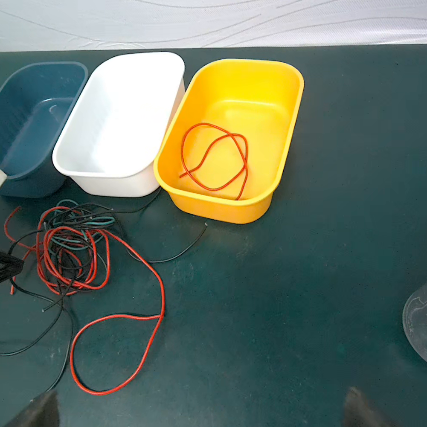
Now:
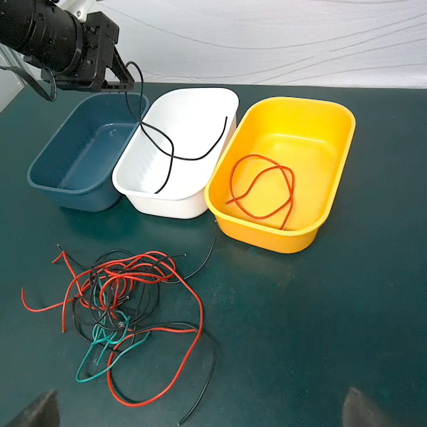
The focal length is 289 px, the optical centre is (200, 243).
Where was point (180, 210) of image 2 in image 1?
[130, 189]
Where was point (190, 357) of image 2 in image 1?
[152, 338]
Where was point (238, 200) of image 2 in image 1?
[192, 173]
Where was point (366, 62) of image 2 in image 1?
[313, 18]
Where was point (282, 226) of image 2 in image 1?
[238, 196]
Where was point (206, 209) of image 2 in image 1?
[158, 185]
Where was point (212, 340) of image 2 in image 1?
[173, 319]
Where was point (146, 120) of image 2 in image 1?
[86, 92]
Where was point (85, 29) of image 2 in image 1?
moved
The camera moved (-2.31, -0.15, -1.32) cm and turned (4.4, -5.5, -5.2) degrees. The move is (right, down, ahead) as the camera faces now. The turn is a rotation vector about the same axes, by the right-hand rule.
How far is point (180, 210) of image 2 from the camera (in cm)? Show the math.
Same point in image 1: (130, 189)
Lens distortion: small
Without the rotation = (130, 189) rotated by (-4.4, 5.5, 5.2) degrees = (163, 208)
Disparity in x = 163 - 180 = -17 px
Pixels from centre = 163 - 200 = -37 px
Depth = (focal length * move right - pixels from centre * move ahead) / disparity = (289 * (-2.31) - (-37) * (-1.32)) / (-17) = (-667.59 - 48.84) / (-17) = -716.43 / (-17) = 42.1 cm
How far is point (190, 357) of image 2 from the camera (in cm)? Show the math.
Same point in image 1: (152, 338)
Lens distortion: small, but non-square pixels can throw off triangulation
Estimated depth ~ 35.0 cm
